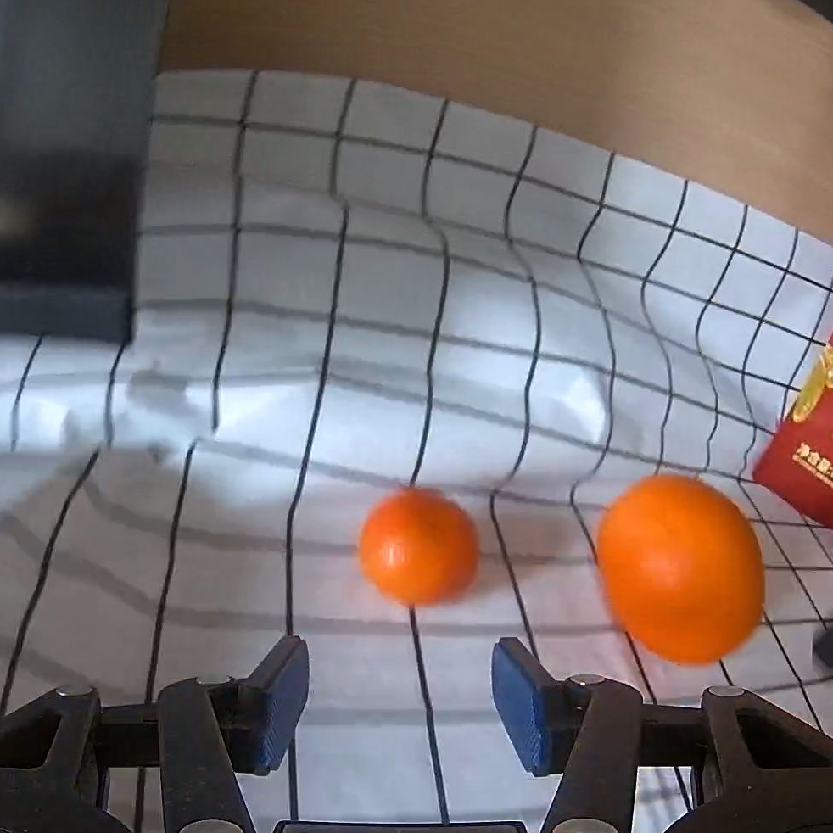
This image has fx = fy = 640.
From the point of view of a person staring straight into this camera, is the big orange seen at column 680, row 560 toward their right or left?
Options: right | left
left
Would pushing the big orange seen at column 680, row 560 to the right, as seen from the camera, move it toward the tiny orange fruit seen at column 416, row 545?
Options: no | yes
no
